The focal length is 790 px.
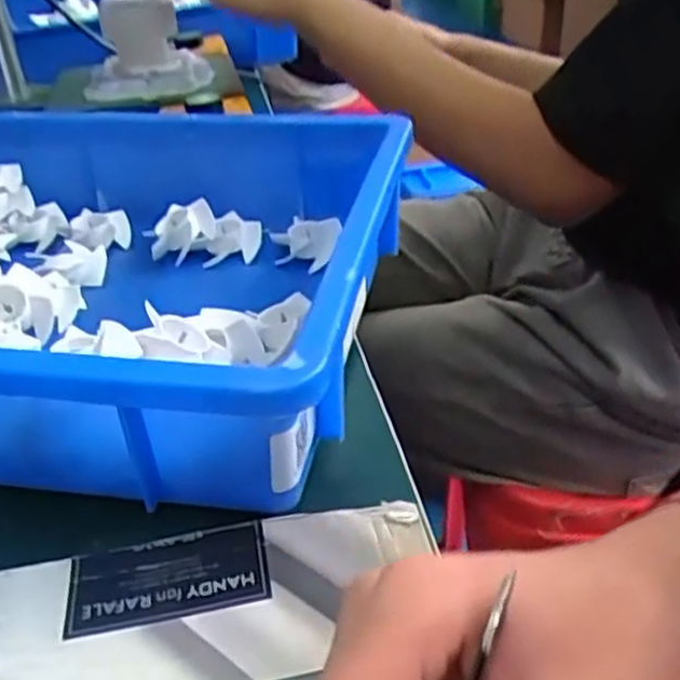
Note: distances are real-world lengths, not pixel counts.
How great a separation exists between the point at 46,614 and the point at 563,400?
51.1cm

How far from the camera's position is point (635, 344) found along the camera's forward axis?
654 millimetres

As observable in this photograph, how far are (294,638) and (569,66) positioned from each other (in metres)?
0.454

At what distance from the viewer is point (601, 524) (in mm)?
727

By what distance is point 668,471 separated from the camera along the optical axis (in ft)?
2.283

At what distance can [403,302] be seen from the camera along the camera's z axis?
2.532ft

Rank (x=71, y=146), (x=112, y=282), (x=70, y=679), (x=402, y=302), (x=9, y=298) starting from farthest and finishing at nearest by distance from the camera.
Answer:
(x=402, y=302) → (x=71, y=146) → (x=112, y=282) → (x=9, y=298) → (x=70, y=679)

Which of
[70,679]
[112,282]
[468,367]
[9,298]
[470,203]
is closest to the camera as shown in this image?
[70,679]

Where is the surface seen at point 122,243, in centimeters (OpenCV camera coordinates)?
(-14.8, -6.6, 53.9)

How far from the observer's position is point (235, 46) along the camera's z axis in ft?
2.851

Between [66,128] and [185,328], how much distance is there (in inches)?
10.35

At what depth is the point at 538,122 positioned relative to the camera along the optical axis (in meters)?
0.587

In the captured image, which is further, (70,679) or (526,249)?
(526,249)

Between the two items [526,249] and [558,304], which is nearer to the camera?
[558,304]

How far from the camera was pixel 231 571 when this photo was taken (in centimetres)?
29.1

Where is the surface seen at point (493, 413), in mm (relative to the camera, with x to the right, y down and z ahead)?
(139, 67, 711)

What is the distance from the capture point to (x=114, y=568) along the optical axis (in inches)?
11.75

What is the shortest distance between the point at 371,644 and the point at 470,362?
20.44 inches

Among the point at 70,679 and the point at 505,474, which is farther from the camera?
the point at 505,474

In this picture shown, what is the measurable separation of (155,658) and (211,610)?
2.5 centimetres

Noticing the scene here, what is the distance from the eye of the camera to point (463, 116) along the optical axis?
0.617m

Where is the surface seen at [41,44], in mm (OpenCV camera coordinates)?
(-291, -288, 775)
